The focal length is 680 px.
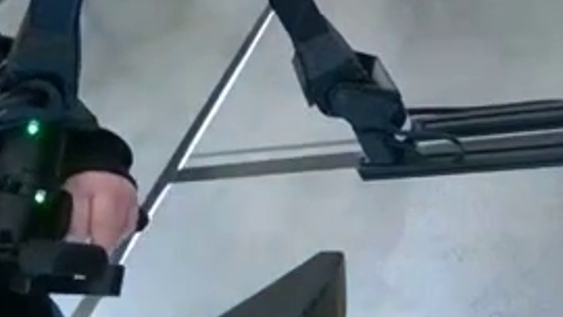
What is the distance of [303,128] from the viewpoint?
2.42m

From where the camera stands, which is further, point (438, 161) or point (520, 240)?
point (520, 240)

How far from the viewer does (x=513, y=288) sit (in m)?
1.53

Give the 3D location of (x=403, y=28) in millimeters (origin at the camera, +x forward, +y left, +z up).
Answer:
(2557, -466, 498)

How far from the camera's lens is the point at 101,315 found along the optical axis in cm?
219.0

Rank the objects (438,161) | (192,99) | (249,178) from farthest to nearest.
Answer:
(192,99), (249,178), (438,161)

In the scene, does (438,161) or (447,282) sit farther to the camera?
(447,282)

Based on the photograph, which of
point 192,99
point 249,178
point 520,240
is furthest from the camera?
point 192,99

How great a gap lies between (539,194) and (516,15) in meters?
0.85

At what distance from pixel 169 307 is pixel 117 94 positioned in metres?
1.44

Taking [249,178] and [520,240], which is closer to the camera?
[520,240]

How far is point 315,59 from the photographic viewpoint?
671mm

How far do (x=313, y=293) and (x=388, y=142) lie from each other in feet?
2.04

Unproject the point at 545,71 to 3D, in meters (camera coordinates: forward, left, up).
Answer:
(2.002, -0.817, 0.273)

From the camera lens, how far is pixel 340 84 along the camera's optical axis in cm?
66.7

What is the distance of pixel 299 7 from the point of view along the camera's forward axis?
662mm

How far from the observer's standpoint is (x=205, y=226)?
7.469 feet

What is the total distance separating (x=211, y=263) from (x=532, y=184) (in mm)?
984

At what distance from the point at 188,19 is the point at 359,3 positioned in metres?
1.03

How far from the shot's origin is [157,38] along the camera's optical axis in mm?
3538

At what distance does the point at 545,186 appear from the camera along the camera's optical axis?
170.3cm

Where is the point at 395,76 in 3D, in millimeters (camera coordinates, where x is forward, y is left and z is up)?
(2352, -399, 289)

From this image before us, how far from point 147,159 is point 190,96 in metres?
0.36
